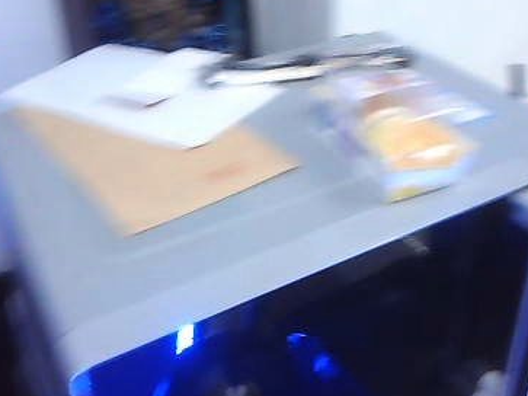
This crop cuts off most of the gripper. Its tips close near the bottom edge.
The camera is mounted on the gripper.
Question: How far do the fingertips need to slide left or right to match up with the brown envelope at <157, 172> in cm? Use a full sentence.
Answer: The sideways correction needed to align the end effector with the brown envelope at <157, 172> is 10.1 cm to the left.

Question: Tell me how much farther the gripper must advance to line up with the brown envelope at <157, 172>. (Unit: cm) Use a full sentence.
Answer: The approach-axis offset between the TCP and the brown envelope at <157, 172> is 35.5 cm.

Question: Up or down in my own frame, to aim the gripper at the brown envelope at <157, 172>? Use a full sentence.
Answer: In the tool frame, the vertical direction toward the brown envelope at <157, 172> is down.

